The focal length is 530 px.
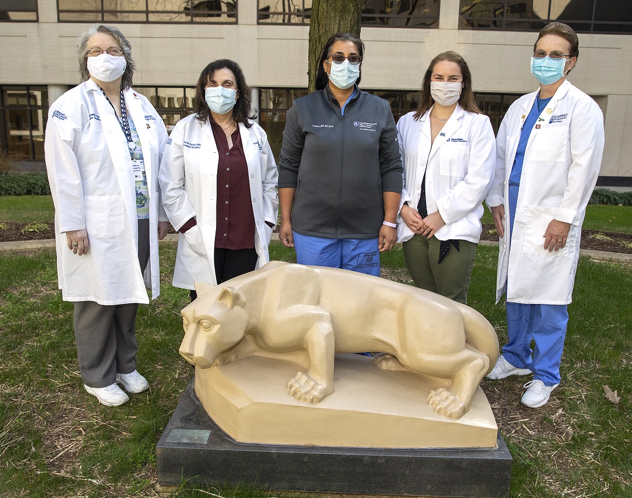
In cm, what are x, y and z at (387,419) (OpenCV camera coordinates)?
(37, 88, 273)

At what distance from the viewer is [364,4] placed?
54.8ft

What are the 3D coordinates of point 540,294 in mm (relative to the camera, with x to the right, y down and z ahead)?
(1527, 312, 3595)

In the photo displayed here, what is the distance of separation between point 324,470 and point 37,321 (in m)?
3.43

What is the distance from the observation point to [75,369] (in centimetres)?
414

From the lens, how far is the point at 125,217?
335cm

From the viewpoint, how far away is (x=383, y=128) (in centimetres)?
342

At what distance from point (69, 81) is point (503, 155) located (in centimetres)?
1727

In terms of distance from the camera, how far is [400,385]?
9.88 ft

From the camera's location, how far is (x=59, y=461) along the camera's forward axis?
3.10 metres

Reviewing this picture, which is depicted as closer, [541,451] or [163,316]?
[541,451]

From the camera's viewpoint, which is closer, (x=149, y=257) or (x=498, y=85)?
(x=149, y=257)

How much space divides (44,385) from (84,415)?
59 centimetres

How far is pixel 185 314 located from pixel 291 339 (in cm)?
57

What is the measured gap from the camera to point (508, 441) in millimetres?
3347

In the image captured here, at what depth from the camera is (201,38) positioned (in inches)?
663

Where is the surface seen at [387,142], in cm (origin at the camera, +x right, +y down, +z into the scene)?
(47, -70, 348)

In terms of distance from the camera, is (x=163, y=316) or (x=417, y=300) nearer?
(x=417, y=300)

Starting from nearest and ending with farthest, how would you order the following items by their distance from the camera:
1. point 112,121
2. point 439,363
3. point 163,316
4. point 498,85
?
point 439,363, point 112,121, point 163,316, point 498,85

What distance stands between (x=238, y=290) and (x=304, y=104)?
1.40m

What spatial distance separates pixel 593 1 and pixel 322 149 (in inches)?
700

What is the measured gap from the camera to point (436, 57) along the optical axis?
3.58 metres

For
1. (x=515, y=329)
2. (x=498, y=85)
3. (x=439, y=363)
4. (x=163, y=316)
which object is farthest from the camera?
(x=498, y=85)
